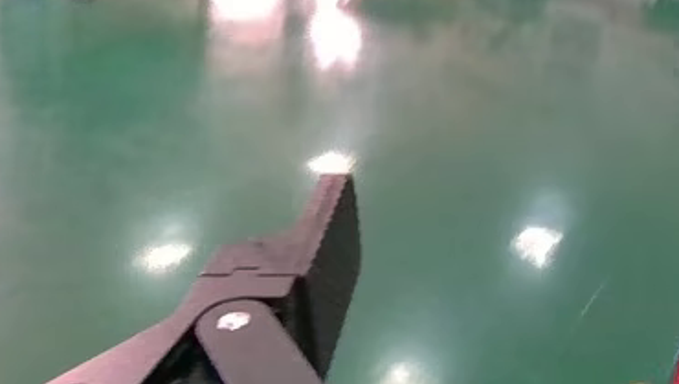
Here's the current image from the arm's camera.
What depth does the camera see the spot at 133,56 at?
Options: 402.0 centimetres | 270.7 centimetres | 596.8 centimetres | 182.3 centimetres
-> 270.7 centimetres
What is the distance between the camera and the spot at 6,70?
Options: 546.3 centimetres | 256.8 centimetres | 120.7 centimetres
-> 256.8 centimetres
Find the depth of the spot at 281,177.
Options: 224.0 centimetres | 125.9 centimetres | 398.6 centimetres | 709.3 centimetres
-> 224.0 centimetres
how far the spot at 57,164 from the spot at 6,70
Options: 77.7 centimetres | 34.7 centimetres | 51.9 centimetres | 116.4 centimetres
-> 51.9 centimetres
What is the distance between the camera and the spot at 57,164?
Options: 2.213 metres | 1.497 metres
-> 2.213 metres
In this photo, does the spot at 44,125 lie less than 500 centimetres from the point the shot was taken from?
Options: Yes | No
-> Yes
